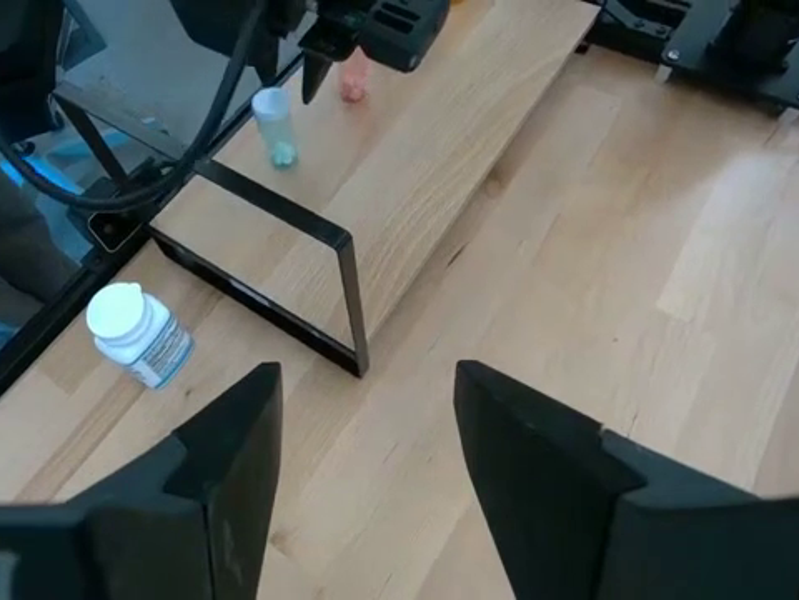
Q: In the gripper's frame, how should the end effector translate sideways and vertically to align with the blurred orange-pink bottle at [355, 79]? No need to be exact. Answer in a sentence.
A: To line the gripper up with the blurred orange-pink bottle at [355, 79] in its own frame, it should move 1 centimeter to the right and 7 centimeters up.
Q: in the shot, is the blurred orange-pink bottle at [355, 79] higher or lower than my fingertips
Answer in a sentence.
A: In the shot, the blurred orange-pink bottle at [355, 79] appears higher than the fingertips.
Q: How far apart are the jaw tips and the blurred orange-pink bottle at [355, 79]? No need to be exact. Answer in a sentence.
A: From the end effector fingertips to the blurred orange-pink bottle at [355, 79] it is 39 centimeters.
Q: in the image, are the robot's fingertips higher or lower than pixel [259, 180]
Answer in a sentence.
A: The robot's fingertips are lower in the image.
